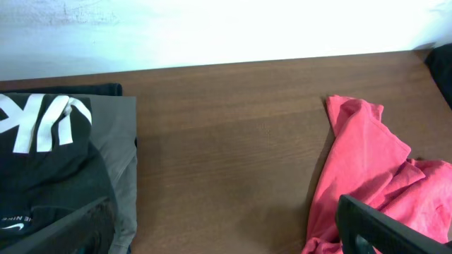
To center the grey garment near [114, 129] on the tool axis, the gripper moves 16.4 cm left and 7.7 cm down.
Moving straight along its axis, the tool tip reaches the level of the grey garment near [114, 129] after 22.6 cm.
